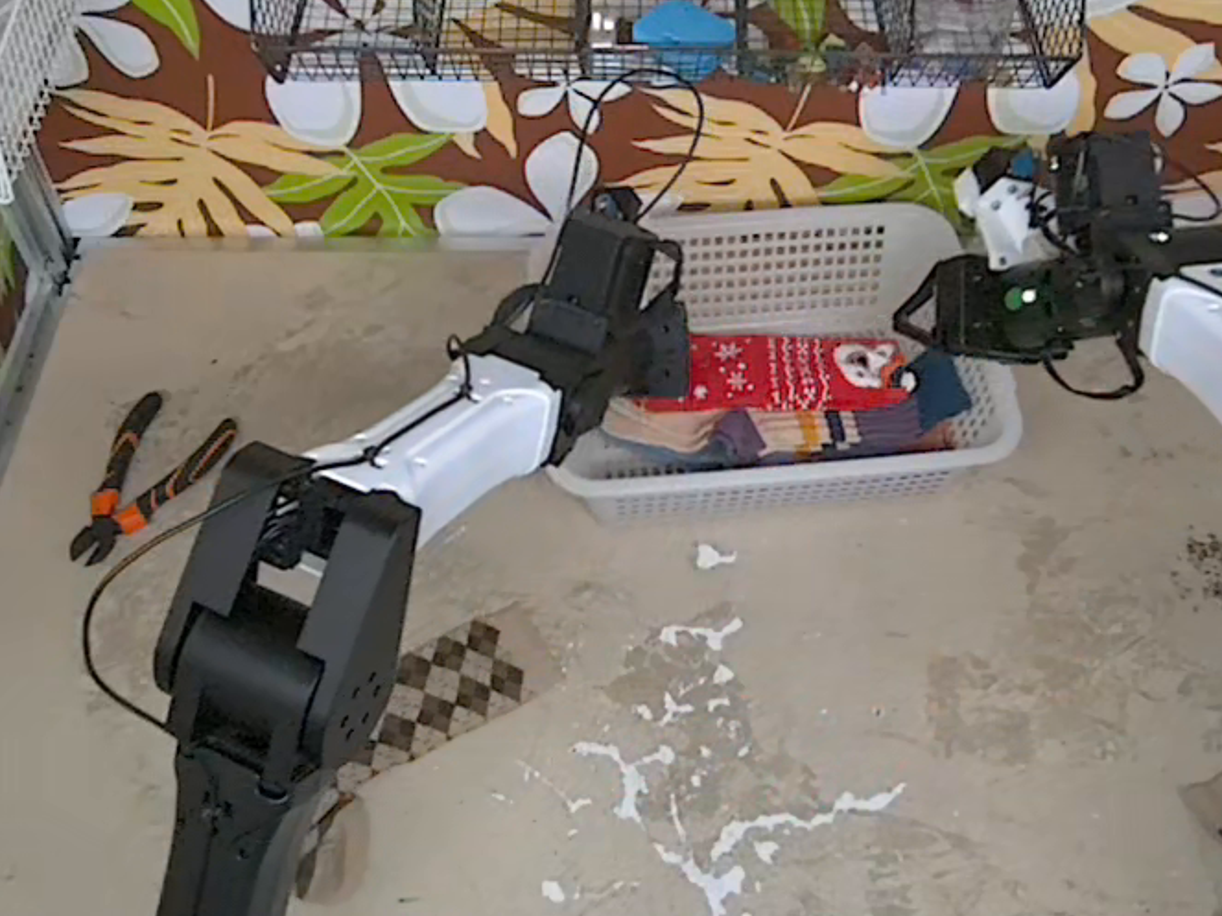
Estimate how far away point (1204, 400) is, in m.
0.710
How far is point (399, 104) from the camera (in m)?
1.148
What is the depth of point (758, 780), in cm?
91.7
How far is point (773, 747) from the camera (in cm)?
93.1
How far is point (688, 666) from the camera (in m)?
0.971
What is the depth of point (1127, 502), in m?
1.064
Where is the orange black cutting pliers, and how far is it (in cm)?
(218, 437), 107.4 cm
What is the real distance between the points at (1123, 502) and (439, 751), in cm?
56.0
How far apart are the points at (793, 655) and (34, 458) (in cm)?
62.9
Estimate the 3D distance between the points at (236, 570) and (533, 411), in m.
0.203
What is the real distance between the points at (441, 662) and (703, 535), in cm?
22.0
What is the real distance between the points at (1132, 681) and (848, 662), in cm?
20.2
